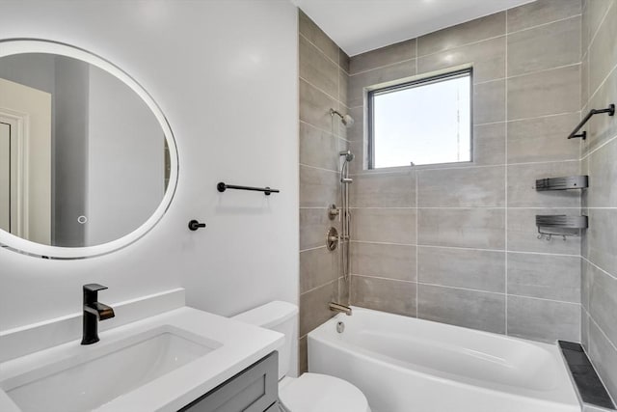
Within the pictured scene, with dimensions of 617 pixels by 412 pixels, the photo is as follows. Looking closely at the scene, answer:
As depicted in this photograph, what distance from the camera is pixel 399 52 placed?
2549 mm

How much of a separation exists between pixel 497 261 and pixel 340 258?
3.84 ft

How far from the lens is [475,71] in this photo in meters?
2.24

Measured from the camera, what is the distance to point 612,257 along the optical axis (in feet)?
4.42

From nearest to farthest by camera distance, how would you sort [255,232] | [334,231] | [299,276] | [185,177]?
[185,177]
[255,232]
[299,276]
[334,231]

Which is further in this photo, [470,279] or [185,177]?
[470,279]

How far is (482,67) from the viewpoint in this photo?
2.22 metres

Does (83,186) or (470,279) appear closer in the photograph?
(83,186)

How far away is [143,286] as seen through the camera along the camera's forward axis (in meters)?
1.19

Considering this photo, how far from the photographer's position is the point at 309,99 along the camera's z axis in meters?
2.22

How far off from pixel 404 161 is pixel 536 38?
46.7 inches

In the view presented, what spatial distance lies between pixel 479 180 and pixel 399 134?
2.55ft

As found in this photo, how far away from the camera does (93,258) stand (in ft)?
3.44

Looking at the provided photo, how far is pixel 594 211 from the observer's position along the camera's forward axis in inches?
64.6

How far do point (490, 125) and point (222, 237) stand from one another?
2.02 m

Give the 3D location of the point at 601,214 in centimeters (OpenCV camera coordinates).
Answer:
(148, 4, 152)

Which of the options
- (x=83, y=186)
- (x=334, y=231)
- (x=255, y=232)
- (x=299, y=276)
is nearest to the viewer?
(x=83, y=186)

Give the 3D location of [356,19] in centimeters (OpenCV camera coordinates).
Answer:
(36, -139, 225)

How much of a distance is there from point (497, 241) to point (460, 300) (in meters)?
0.52

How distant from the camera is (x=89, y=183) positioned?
1074mm

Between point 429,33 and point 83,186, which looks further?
point 429,33

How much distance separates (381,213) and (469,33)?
153 cm

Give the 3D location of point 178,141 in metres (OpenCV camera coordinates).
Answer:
(-0.58, -0.29, 1.34)
